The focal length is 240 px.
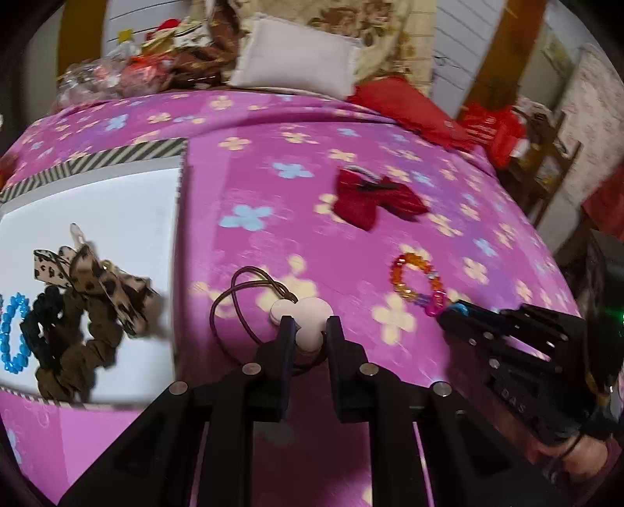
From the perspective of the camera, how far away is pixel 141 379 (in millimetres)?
98

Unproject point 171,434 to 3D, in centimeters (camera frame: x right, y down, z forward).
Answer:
(-3.9, 4.7, 4.4)

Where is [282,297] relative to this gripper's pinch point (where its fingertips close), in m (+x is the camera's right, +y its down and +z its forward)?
(-0.020, -0.011, 0.027)

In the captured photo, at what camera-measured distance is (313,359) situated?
132 mm

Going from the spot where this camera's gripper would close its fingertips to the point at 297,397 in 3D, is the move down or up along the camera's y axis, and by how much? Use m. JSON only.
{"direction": "down", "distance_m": 0.042}

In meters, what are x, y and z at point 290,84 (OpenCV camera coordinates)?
(-0.068, -0.546, 0.585)

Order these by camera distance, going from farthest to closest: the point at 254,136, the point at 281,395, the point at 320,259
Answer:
1. the point at 254,136
2. the point at 320,259
3. the point at 281,395

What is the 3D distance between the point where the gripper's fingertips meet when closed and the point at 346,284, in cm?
5.5

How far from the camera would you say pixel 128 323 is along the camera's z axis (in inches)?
3.23

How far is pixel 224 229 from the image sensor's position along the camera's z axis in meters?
0.180

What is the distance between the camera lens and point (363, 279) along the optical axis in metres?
0.184

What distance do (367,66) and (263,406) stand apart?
1.022m

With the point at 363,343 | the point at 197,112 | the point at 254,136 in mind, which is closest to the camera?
the point at 363,343

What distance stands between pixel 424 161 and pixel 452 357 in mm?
377

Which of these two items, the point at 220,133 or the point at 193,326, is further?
the point at 220,133

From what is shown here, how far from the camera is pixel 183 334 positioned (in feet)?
0.405

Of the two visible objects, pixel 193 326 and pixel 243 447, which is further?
pixel 193 326

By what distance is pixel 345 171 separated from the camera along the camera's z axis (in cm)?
24.3

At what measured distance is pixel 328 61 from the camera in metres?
0.587

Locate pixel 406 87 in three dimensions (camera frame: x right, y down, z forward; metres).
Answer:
(0.312, -0.579, 0.591)

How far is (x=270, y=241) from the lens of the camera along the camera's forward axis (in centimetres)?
18.4

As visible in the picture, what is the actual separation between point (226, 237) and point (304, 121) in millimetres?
297

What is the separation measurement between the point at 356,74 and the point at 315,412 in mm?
1002

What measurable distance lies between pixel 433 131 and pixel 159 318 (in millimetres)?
703

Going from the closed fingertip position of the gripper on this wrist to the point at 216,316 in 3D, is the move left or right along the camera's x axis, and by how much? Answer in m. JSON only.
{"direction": "left", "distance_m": 0.059}

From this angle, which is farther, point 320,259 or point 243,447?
point 320,259

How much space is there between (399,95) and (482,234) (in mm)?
522
